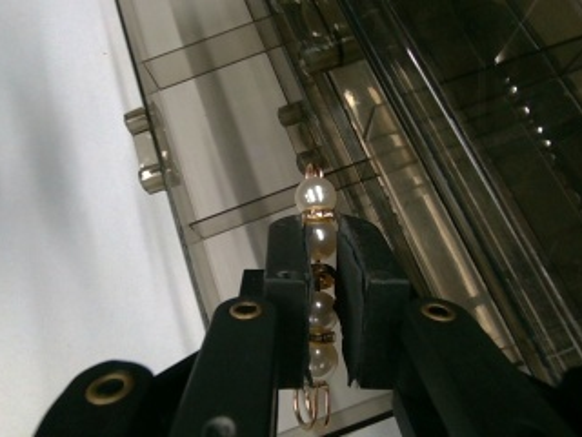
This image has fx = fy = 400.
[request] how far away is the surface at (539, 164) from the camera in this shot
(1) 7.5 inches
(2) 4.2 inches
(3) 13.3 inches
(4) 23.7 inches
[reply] (1) 7.5 inches
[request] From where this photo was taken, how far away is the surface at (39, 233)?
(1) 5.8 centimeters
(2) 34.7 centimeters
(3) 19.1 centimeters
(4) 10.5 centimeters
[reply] (3) 19.1 centimeters
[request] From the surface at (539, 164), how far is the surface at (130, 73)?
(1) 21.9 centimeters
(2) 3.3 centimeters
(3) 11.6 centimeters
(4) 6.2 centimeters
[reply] (1) 21.9 centimeters
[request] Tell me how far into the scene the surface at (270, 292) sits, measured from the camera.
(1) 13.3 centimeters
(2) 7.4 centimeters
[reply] (2) 7.4 centimeters
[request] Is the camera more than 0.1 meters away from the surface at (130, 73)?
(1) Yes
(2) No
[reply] (1) Yes
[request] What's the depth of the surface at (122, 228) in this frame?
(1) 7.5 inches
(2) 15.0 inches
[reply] (1) 7.5 inches
